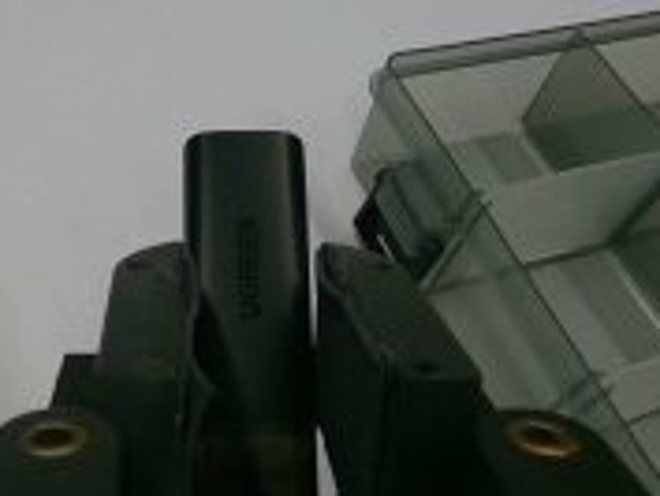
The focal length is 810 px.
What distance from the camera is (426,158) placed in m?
0.206

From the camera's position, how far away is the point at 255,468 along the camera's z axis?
83mm

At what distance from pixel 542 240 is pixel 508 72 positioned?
5.1 cm

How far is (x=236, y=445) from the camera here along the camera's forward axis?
84 millimetres

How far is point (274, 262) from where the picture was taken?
0.304 feet

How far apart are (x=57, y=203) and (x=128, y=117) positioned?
39mm

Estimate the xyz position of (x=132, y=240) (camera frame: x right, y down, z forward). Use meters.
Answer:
(-0.053, -0.002, 0.213)

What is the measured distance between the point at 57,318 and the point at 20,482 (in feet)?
0.466

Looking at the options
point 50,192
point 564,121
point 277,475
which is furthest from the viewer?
point 564,121

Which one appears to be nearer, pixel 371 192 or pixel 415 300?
pixel 415 300

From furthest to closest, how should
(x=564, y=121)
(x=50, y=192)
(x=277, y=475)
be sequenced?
(x=564, y=121)
(x=50, y=192)
(x=277, y=475)

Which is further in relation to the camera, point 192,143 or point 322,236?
point 322,236

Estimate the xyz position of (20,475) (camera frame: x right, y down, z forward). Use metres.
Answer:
(-0.024, 0.018, 0.061)

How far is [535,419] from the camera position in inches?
2.99

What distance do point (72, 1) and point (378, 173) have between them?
4.99 inches

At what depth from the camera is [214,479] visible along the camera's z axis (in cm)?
8.2

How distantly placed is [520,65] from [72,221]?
134 millimetres

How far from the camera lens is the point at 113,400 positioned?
0.229ft

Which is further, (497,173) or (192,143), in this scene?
(497,173)

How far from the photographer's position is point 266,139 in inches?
3.93

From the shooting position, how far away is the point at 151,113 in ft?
0.794

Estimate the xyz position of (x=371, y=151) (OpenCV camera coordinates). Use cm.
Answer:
(1.0, -2.7, 23.3)

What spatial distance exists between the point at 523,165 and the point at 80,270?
141 mm
